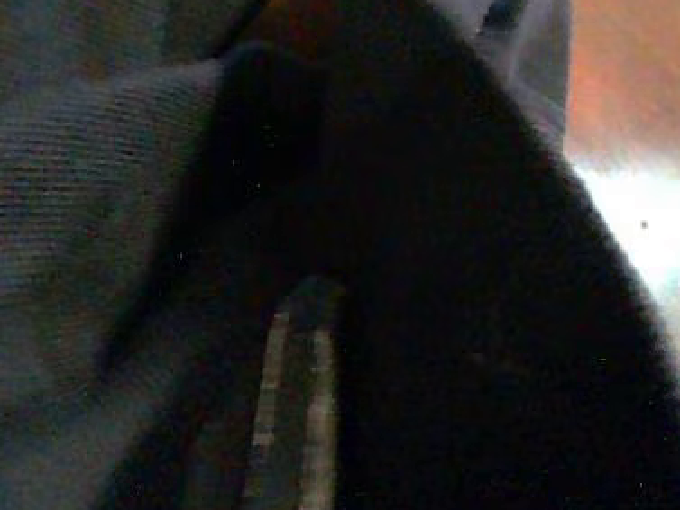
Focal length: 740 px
Query: What's the camera's distance to point (273, 134)?
Result: 11.7 centimetres
Query: distance between point (323, 411) and point (224, 163)?
Result: 4.5 centimetres
Query: Estimate the distance from the camera to point (276, 420).
Result: 7.8 centimetres
